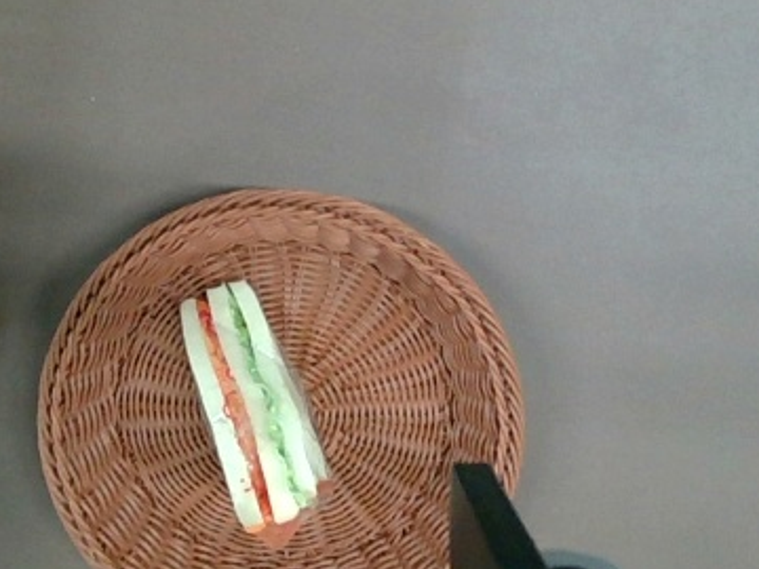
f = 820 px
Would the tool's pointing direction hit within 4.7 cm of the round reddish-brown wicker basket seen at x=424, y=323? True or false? false
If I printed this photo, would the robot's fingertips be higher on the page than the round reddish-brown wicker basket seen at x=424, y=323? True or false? false
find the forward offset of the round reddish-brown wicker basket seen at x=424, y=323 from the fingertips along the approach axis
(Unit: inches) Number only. 13.9
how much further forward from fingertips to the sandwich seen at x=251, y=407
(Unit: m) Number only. 0.274
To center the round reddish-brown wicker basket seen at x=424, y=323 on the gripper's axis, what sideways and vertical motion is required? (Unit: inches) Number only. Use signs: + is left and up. [-3.1, -3.3]
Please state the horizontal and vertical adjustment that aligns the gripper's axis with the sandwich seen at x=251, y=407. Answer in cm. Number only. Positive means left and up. [2.6, -10.6]
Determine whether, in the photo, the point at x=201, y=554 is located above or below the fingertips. below
